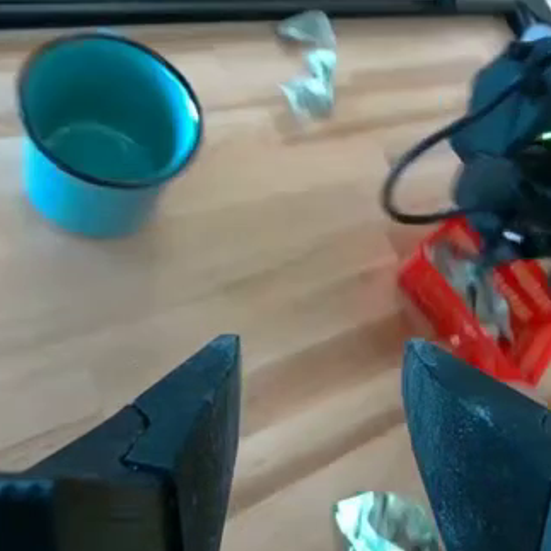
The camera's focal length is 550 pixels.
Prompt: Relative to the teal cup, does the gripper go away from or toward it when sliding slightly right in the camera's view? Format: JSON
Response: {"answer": "away from"}

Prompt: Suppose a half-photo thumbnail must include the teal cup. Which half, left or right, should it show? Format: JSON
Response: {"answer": "left"}

